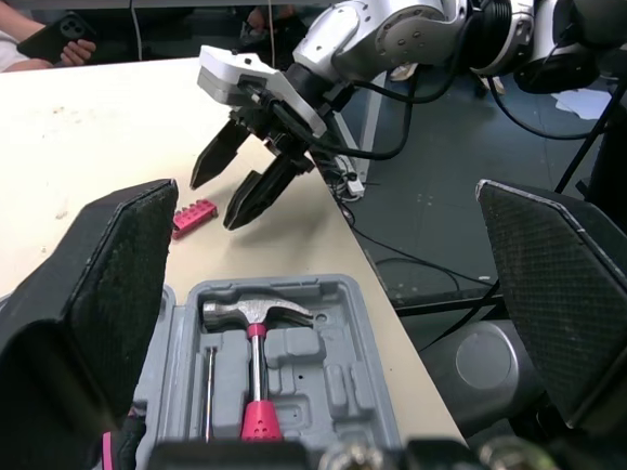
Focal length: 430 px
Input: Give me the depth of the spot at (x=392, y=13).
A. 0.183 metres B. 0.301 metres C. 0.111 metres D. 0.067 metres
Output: B.
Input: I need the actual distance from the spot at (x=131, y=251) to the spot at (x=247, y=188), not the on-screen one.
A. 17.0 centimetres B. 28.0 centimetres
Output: B.
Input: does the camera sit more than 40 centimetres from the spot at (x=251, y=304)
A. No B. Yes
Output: A.
